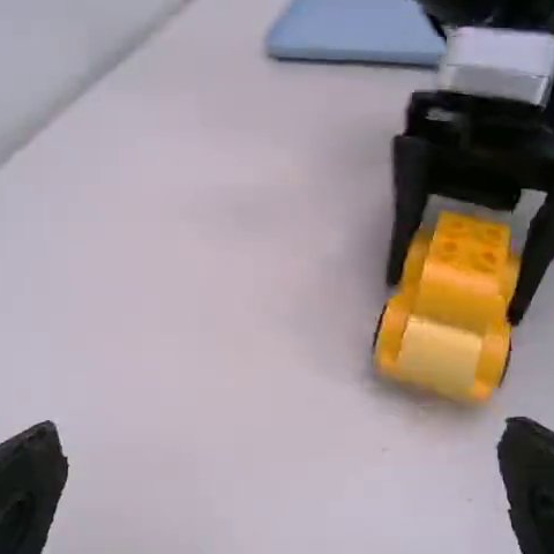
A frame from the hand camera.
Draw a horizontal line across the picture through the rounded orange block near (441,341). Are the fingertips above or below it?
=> Below.
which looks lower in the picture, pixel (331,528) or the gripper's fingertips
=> Pixel (331,528).
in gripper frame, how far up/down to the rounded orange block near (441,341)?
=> Down by 38 mm.
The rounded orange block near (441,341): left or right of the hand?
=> Right.
